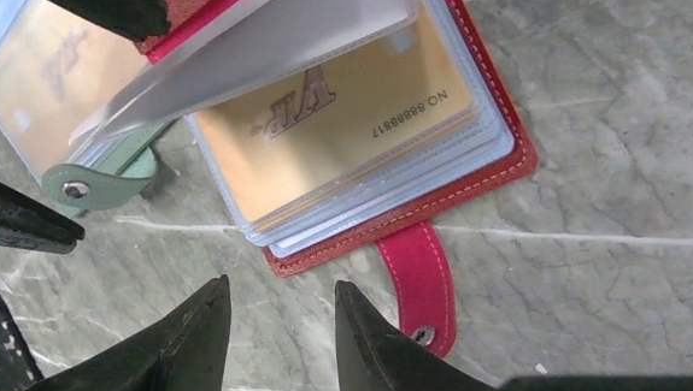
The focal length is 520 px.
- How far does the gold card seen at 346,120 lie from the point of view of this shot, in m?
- 0.165 m.
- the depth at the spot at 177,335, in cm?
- 9.5 cm.
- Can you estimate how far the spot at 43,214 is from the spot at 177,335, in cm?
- 3.3 cm.
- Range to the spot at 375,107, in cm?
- 16.1 cm.
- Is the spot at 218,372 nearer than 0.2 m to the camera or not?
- Yes.
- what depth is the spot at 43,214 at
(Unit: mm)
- 89 mm.
